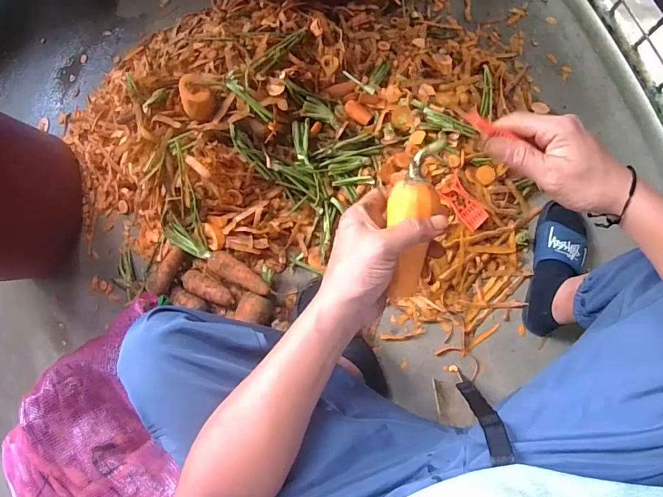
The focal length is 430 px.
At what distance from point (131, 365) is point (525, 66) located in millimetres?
879

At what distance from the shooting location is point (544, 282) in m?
0.70

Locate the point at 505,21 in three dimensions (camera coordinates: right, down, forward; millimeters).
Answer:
(364, -492, 778)

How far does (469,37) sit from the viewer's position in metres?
0.79

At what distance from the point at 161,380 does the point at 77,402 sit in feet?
1.91

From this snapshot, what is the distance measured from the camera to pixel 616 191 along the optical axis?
0.29 metres

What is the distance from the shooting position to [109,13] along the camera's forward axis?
3.170ft

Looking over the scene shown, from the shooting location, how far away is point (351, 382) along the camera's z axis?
1.749ft

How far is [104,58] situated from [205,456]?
103.2 cm

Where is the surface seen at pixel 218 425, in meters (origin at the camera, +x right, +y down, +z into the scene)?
(-0.107, 0.159, 0.354)

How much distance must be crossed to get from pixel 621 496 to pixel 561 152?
0.28 meters

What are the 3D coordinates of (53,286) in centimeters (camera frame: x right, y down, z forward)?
(-74.0, 12.1, 95.1)

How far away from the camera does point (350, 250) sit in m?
0.36

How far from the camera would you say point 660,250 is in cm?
28.7

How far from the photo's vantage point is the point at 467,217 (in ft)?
2.43

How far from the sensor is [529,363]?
76.9cm

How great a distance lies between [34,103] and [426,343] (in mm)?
1230
